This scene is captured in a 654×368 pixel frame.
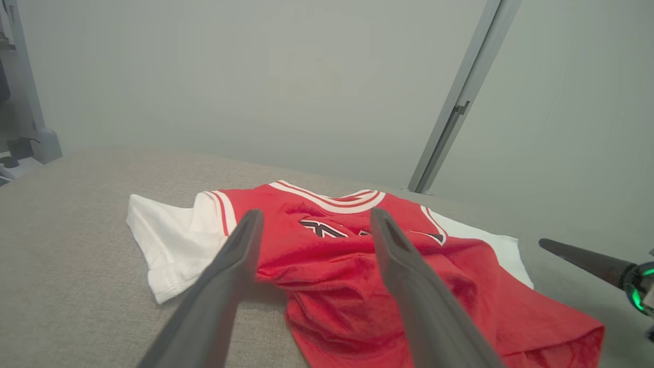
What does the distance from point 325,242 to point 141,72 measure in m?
0.621

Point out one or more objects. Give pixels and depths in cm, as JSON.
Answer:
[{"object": "garment", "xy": [353, 273], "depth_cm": 17.3}]

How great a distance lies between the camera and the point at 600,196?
81.6 centimetres

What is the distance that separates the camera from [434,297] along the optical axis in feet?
0.215

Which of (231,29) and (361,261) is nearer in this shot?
(361,261)

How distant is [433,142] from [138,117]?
0.734 m

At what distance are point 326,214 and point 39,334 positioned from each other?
23.7cm

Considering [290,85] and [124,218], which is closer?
[124,218]

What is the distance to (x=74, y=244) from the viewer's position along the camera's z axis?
215mm

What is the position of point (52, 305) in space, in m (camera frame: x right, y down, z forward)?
(-0.184, 0.082, 0.170)

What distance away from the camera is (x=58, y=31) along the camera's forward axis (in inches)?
20.34

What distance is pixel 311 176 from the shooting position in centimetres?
43.0

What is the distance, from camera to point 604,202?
0.827 metres

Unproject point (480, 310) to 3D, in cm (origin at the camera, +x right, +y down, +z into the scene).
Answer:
(10.7, 8.9, 19.2)

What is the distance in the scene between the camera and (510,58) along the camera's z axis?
2.049ft

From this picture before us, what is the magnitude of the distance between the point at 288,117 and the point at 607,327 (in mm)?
617

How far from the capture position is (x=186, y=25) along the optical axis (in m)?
0.537

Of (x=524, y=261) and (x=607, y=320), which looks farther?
(x=524, y=261)
